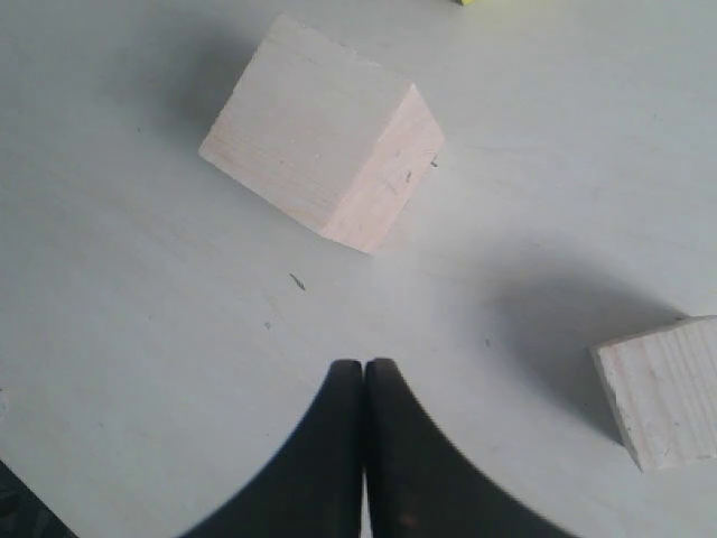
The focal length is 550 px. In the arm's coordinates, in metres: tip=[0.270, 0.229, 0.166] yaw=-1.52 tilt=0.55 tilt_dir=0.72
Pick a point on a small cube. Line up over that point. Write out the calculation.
Small cube: at (329, 135)
Going straight down, the gripper lands at: (477, 335)
Gap right in the image: about -0.056 m
Gap up in the image: about 0.093 m
Image right, in the arm's axes = (cos(yaw), sin(yaw)) = (cos(-1.52), sin(-1.52)) = (0.051, -0.999)
Image up, in the arm's axes = (-sin(yaw), cos(yaw)) = (0.999, 0.051)
Move = gap right * image right + gap up * image up = -0.056 * (0.051, -0.999) + 0.093 * (0.999, 0.051) = (0.090, 0.061) m
Target = tip + move = (0.270, 0.229) + (0.090, 0.061) = (0.360, 0.290) m
Distance to move = sqrt(0.090^2 + 0.061^2) = 0.109 m
Already lined up (within 0.02 m)? 0.109 >= 0.02, so no
